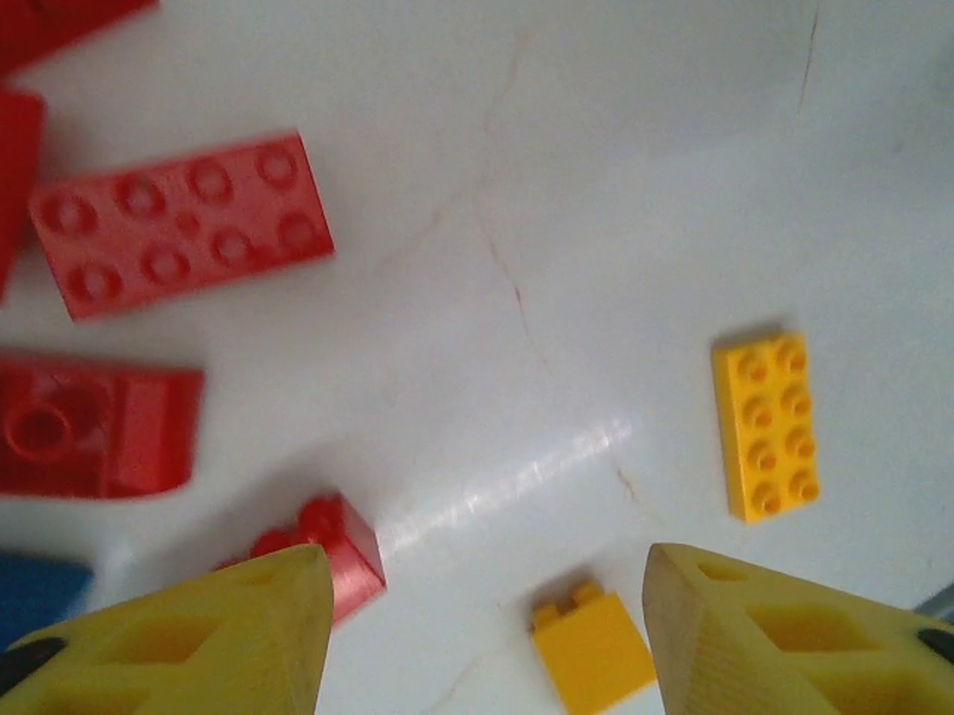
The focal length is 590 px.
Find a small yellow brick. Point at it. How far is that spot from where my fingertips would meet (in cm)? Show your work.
Where the fingertips would meet: at (487, 574), depth ≈ 9.4 cm
Small yellow brick: at (594, 650), depth ≈ 18.4 cm
Ahead = object depth − fingertip depth = 18.4 − 9.4 = 9.0 cm
Right of the fingertips ≈ 3.5 cm
Down from the fingertips ≈ 5.8 cm
Distance = √(ahead² + right² + down²) = √(9.0² + 3.5² + 5.8²) = 11.3 cm
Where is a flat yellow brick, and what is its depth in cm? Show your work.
Pixel: (768, 423)
Opposite edges: (721, 431), (812, 420)
Apparent span = √((812 − 721)² + (431 − 420)²) = 92 px
Actual span ≈ 3.3 cm
Distance = focal length × actual span ÷ apparent span = 590 × 3.3 ÷ 92 = 21.2 cm
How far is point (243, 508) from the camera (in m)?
0.17
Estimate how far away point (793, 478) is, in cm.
20.8
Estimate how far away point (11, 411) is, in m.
0.13
